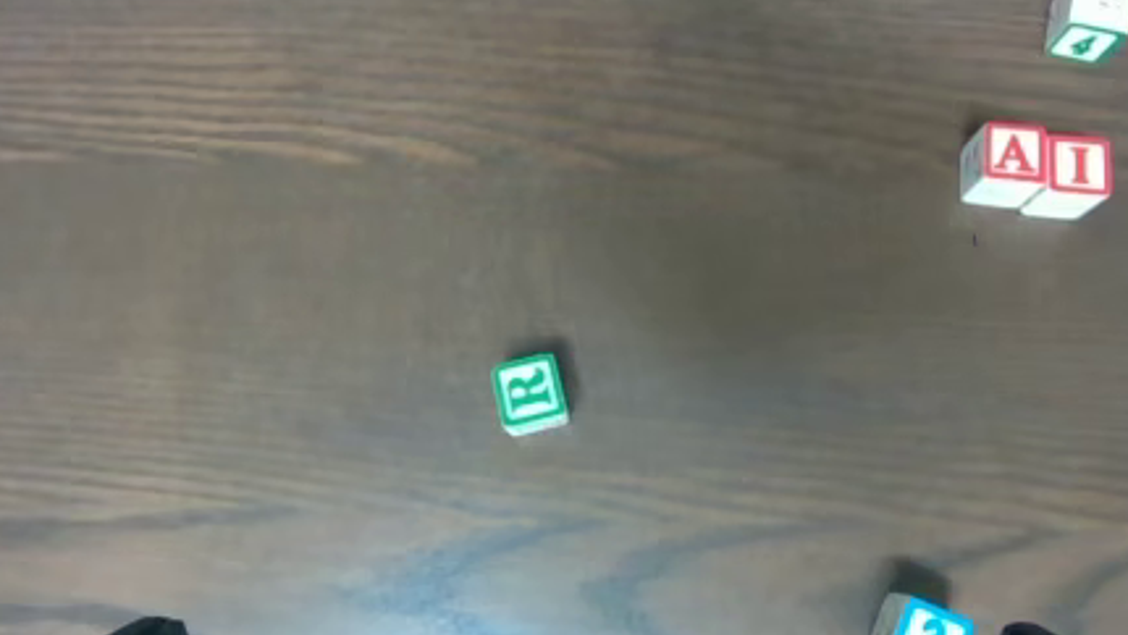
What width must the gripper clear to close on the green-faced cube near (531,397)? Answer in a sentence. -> The green-faced cube near (531,397) is roughly 3.1 centimeters across.
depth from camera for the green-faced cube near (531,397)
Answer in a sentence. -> The green-faced cube near (531,397) appears at a camera distance of 38.9 centimeters.
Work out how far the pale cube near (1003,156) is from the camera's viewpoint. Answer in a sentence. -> The scene depth at the pale cube near (1003,156) is 40.5 centimeters.
